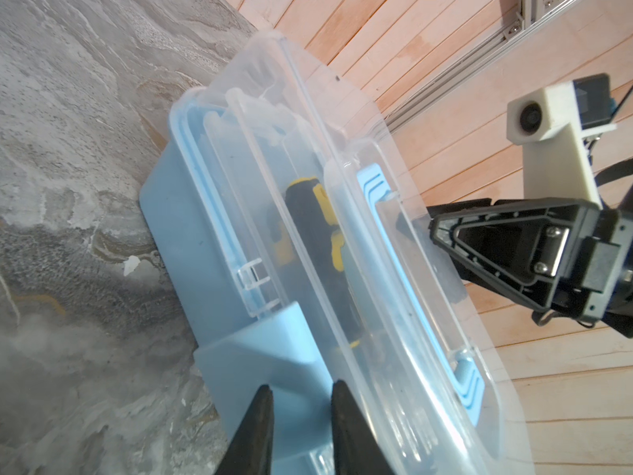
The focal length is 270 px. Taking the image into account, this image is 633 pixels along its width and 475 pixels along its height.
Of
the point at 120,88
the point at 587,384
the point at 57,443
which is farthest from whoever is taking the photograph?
the point at 587,384

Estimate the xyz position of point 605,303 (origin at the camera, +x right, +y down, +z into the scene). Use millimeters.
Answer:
(177, 38, 171)

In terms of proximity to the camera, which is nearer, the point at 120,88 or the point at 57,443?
the point at 57,443

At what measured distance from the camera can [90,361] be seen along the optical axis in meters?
0.120

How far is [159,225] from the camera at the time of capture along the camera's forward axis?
156mm

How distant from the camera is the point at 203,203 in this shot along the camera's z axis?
0.392 feet

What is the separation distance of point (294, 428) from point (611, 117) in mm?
252

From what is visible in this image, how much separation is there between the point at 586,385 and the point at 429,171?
526 mm

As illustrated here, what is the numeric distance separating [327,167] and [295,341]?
0.063 meters

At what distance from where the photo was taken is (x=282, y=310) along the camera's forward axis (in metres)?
0.102

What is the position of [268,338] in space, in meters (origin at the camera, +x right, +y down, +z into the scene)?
(-0.019, 0.037, 0.101)

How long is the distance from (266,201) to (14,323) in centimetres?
11.9

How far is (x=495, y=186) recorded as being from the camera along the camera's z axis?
25.43 inches

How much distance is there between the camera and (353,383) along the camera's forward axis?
0.351 feet

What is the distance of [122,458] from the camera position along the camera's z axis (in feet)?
0.379

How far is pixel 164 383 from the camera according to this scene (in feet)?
0.461

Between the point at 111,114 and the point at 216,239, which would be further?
the point at 111,114

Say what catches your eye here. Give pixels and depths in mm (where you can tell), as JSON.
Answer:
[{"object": "flared blue latch", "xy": [258, 349], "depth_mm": 103}, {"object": "black-and-yellow screwdriver", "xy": [312, 230]}]
